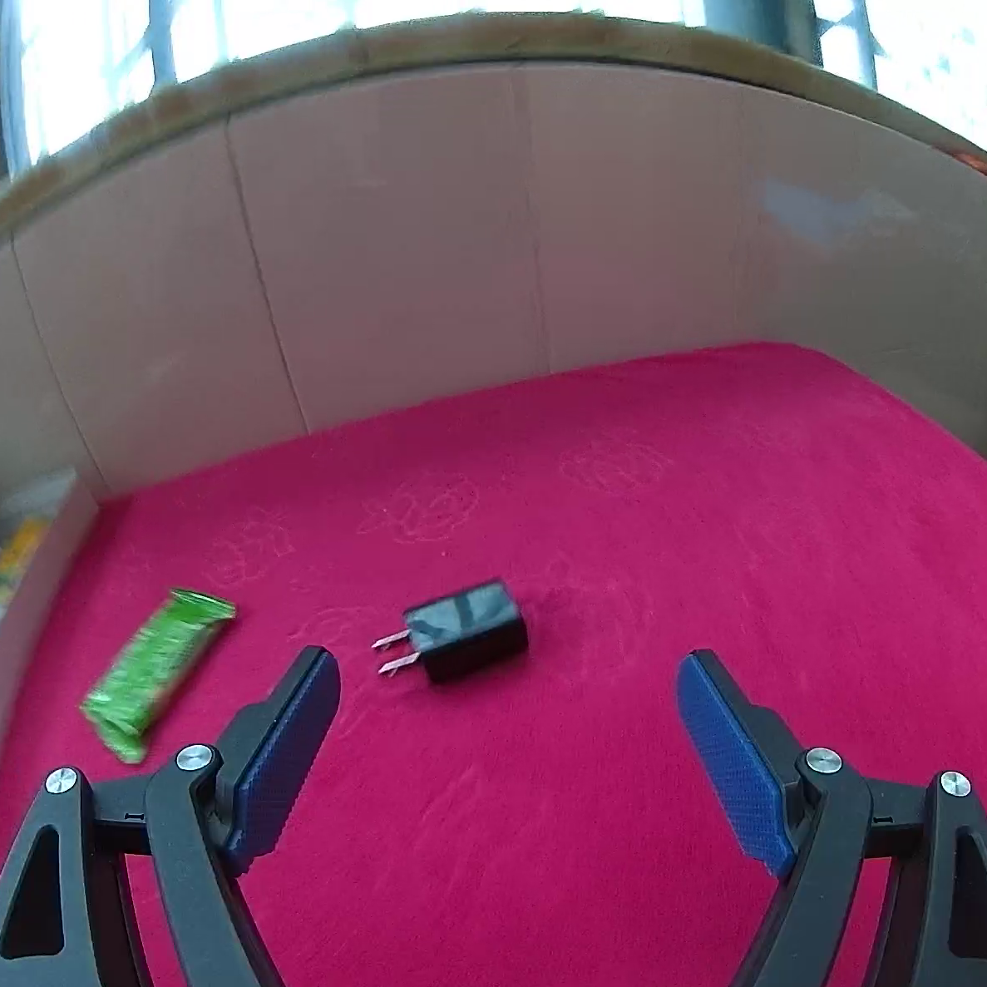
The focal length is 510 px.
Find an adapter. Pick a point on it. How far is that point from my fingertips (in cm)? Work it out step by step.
Where the fingertips would meet: pixel (510, 670), depth ≈ 12.9 cm
Adapter: pixel (466, 629), depth ≈ 18.7 cm
Ahead = object depth - fingertip depth = 18.7 - 12.9 = 5.8 cm
Right of the fingertips ≈ -1.6 cm
Down from the fingertips ≈ 0.1 cm
Total distance = √(ahead² + right² + down²) = √(5.8² + (-1.6)² + 0.1²) = 6.0 cm
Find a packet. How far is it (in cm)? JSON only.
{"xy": [157, 673], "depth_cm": 19.3}
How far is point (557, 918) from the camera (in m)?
0.121
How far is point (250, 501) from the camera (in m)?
0.311
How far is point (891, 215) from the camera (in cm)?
34.5
